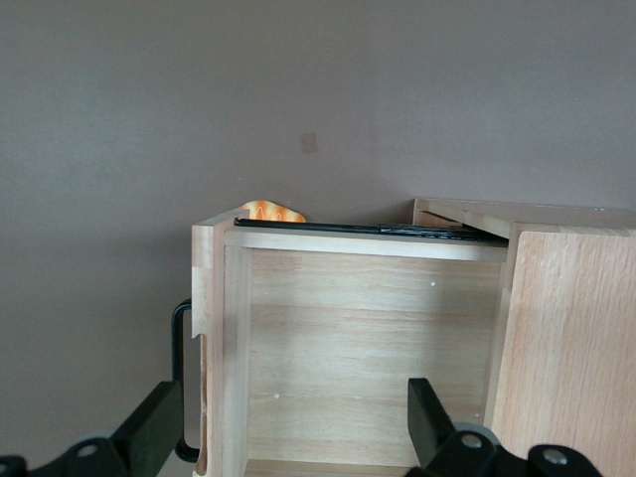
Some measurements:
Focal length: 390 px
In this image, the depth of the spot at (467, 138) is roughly 23.0 in.
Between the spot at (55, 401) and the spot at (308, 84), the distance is 26.6 in.
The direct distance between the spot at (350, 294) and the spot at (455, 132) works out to 13.1 in.
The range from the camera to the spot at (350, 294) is 15.9 in.
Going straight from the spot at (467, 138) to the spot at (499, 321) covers 14.5 in.
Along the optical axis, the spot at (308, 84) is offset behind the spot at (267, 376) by 5.9 in.
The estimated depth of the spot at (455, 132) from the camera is 22.9 in.
